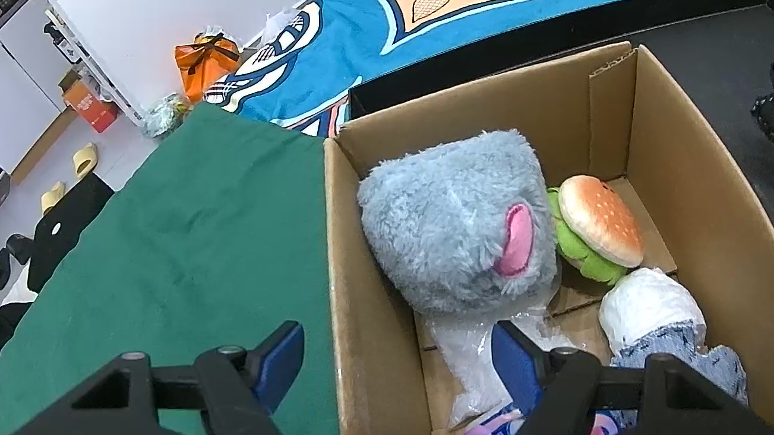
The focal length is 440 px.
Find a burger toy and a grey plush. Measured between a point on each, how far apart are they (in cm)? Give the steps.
Burger toy: at (601, 219), depth ≈ 17.1 cm
Grey plush: at (452, 231), depth ≈ 14.6 cm
Difference in the image plane ≈ 6.7 cm
Depth difference = 17.1 - 14.6 = 2.5 cm
Distance = √(difference in the image plane² + depth difference²) = √(6.7² + 2.5²) = 7.2 cm
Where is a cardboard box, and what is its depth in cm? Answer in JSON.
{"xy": [696, 160], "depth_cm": 14.7}
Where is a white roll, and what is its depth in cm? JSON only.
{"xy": [651, 308], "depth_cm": 16.3}
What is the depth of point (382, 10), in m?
0.445
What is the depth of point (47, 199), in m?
1.351
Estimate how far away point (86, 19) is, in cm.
95.1
